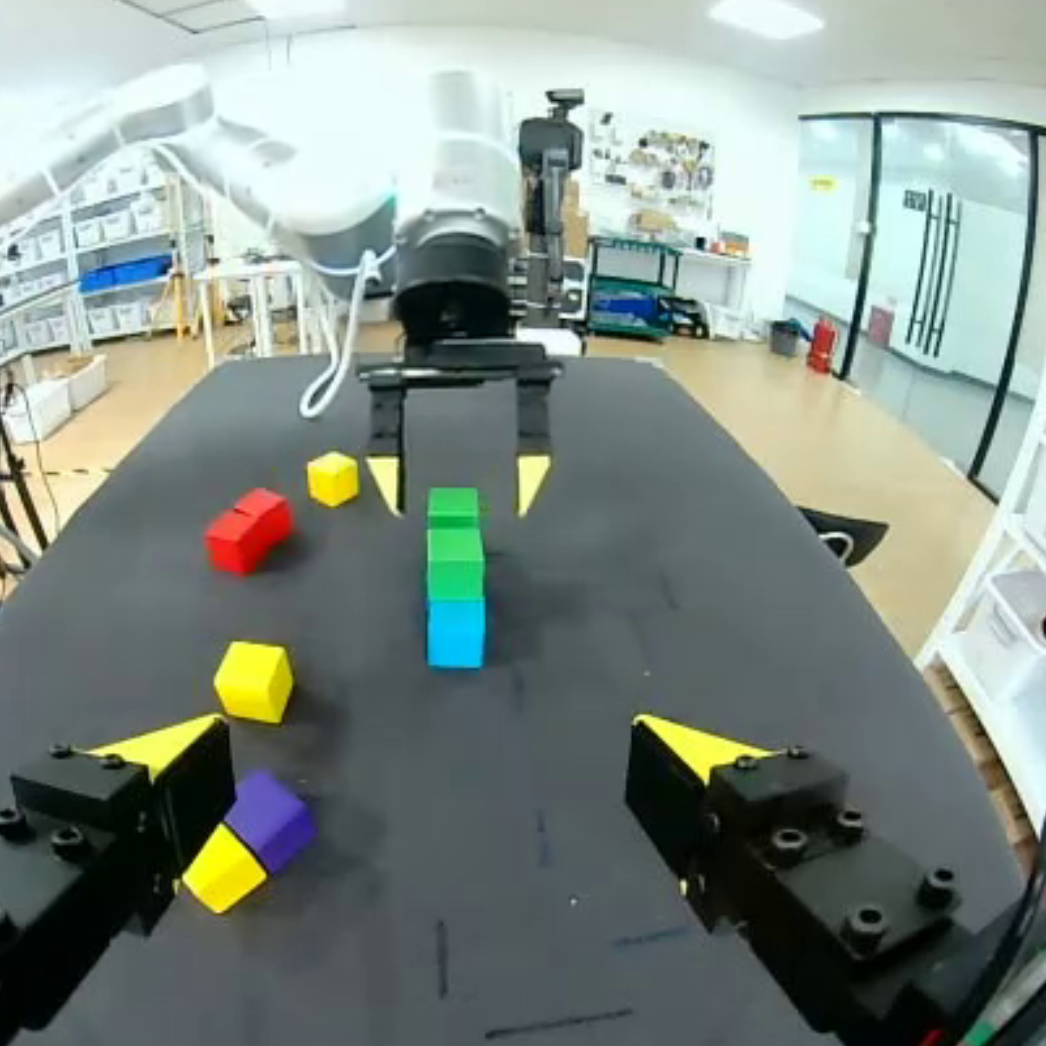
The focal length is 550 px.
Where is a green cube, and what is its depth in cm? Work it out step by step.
Position in the image: (452, 549)
Opposite edges: (456, 530), (456, 598)
Apparent size = 598 - 530 = 68 px
Real size ≈ 3.7 cm
Depth = focal length · real size / apparent size = 550 · 3.7 / 68 = 29.9 cm
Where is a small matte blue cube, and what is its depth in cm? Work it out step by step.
Position in the image: (452, 622)
Opposite edges: (456, 601), (456, 666)
Apparent size = 666 - 601 = 65 px
Real size ≈ 3.7 cm
Depth = focal length · real size / apparent size = 550 · 3.7 / 65 = 31.3 cm
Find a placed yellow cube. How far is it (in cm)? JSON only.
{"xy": [220, 875], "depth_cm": 17.0}
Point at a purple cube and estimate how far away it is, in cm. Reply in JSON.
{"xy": [272, 822], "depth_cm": 19.2}
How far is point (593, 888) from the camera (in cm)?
19.6
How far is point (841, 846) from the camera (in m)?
0.052
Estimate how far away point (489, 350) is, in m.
0.340
